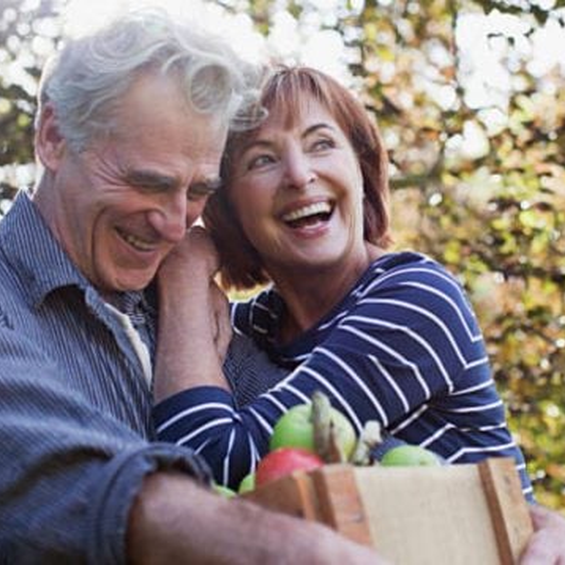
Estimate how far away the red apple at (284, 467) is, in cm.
201.2
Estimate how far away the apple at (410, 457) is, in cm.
223.0
